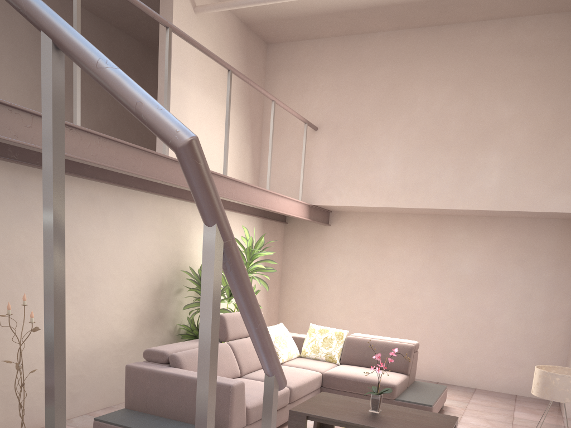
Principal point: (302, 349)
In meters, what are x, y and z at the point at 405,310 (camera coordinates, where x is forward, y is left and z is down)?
(7.02, -1.42, -0.54)

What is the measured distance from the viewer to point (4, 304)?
12.1 ft

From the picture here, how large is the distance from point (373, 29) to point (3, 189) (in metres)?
4.65

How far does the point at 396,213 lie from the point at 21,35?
475 centimetres

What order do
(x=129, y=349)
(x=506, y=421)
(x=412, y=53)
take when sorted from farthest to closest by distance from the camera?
(x=412, y=53) > (x=506, y=421) > (x=129, y=349)

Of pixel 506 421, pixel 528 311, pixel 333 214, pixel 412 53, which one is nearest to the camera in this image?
pixel 506 421

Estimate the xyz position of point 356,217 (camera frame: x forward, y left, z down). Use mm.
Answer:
(7137, -762, -1856)

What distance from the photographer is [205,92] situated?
561 centimetres

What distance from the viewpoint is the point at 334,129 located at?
6.41 meters

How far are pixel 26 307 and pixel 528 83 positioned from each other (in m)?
5.48

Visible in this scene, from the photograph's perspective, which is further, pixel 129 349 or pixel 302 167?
pixel 302 167

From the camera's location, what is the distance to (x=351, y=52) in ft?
20.4

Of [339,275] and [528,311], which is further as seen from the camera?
[339,275]

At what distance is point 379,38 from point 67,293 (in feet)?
15.5

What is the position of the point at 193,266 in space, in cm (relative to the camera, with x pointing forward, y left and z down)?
(569, 123, -93)

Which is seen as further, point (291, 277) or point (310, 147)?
point (291, 277)

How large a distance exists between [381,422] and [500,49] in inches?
178

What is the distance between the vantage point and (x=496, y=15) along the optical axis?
17.9 feet

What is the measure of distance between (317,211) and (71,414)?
163 inches

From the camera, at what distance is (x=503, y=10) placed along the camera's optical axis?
17.5 feet

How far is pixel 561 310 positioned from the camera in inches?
245

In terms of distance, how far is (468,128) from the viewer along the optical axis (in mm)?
5780

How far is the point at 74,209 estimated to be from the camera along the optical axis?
4130mm
